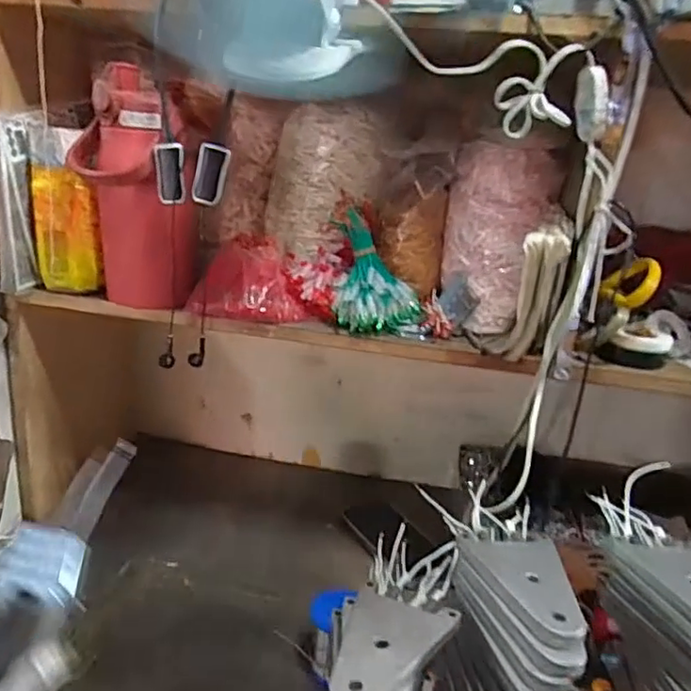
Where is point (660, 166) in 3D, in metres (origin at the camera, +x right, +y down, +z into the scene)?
(0.372, -0.212, 0.694)

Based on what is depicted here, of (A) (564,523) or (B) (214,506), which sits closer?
(A) (564,523)

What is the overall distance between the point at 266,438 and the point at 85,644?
1.313 feet

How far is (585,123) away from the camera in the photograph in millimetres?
490

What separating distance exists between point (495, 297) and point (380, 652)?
38.8 cm

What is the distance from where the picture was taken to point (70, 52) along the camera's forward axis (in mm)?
615

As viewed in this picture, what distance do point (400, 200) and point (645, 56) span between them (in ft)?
0.85

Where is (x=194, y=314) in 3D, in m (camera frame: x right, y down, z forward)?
(-0.156, -0.032, 0.606)

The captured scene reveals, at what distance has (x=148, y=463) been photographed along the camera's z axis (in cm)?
87.3

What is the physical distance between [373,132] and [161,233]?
245 millimetres

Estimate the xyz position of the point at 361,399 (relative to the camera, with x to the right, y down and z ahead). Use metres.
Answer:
(0.022, 0.078, 0.845)

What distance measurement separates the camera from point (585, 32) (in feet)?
1.57

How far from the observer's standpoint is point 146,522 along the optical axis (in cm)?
75.2

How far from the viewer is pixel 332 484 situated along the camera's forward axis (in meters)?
0.88

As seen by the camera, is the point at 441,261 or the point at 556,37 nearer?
the point at 556,37

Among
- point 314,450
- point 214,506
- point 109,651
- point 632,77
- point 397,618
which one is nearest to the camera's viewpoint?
point 397,618

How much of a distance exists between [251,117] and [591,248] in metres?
0.39

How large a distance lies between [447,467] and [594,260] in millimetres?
457

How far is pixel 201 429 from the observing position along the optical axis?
0.92 metres

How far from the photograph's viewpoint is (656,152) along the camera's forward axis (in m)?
0.69

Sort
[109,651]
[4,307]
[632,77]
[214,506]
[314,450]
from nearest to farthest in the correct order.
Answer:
[632,77] < [109,651] < [4,307] < [214,506] < [314,450]

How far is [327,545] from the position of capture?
29.01 inches

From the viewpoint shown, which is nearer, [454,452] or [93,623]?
[93,623]
